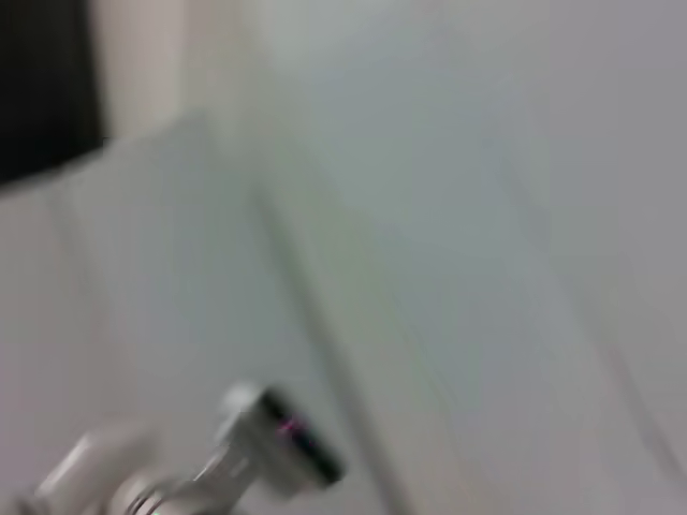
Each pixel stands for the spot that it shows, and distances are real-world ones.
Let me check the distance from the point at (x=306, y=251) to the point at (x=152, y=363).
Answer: 353 mm
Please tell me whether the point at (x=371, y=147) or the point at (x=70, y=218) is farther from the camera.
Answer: the point at (x=70, y=218)
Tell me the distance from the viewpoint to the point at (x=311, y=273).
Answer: 1151 mm
